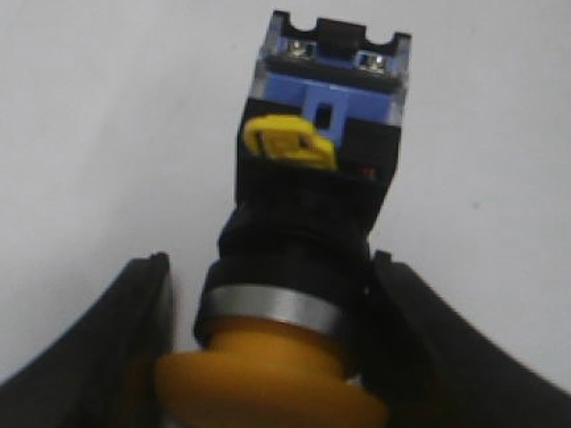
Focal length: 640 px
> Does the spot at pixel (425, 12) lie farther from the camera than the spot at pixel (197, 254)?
yes
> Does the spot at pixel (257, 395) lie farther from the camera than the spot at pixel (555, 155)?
no
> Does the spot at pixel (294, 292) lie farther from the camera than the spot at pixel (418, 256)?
no
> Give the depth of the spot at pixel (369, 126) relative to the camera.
approximately 112 mm
